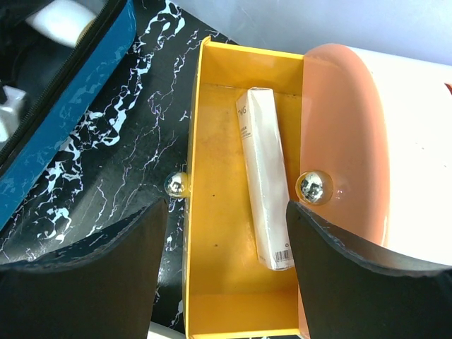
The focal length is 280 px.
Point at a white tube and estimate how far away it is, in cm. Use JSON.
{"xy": [267, 184], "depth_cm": 24.6}
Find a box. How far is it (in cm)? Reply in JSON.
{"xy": [212, 233], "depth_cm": 26.6}
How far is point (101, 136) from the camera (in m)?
0.35
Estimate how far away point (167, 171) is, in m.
0.36
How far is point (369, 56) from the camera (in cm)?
17.0
